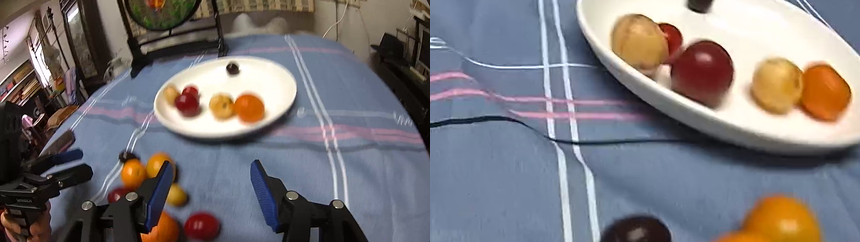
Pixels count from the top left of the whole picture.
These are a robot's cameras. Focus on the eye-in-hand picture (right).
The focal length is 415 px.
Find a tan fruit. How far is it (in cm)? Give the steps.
Position in the image: (638, 41)
Edge pixels: (614, 24), (666, 60)
Span in pixels = sqrt((666 - 614)^2 + (60 - 24)^2) = 63 px
True span ≈ 4.1 cm
Distance = focal length * true span / span in pixels = 415 * 4.1 / 63 = 27.0 cm
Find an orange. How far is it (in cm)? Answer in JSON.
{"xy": [824, 92], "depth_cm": 28.4}
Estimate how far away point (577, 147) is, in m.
0.229
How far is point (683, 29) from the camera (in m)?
0.352
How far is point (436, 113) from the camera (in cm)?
21.2
